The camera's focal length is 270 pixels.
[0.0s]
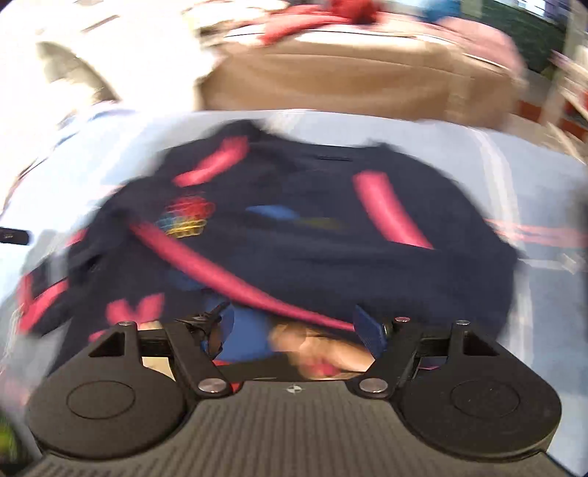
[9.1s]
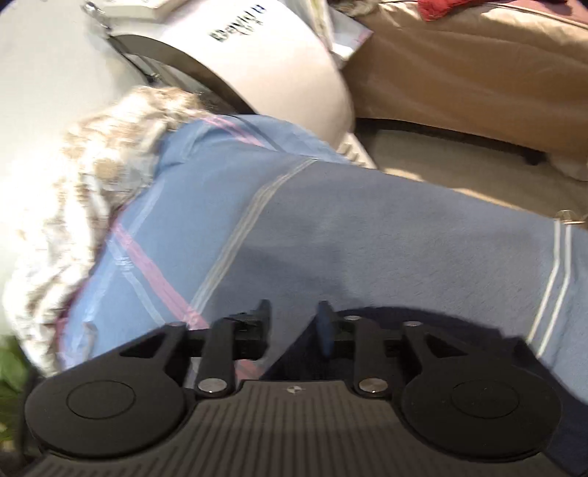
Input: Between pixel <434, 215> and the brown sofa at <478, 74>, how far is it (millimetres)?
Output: Roughly 633 mm in a straight line.
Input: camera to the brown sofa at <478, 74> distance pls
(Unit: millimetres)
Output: The depth is 500 mm.
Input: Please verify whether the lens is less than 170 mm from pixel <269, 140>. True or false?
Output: False
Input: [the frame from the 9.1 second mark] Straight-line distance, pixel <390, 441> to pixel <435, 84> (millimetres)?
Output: Around 875 mm.
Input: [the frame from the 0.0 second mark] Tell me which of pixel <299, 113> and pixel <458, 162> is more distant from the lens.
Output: Pixel <299, 113> is further away.
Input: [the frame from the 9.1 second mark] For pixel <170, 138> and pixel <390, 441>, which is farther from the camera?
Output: Pixel <170, 138>.
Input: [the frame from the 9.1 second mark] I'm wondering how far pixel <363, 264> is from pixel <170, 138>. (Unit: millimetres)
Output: Looks like 468 mm.
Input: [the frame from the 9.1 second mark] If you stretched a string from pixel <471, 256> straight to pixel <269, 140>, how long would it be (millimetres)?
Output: Estimated: 337 mm.
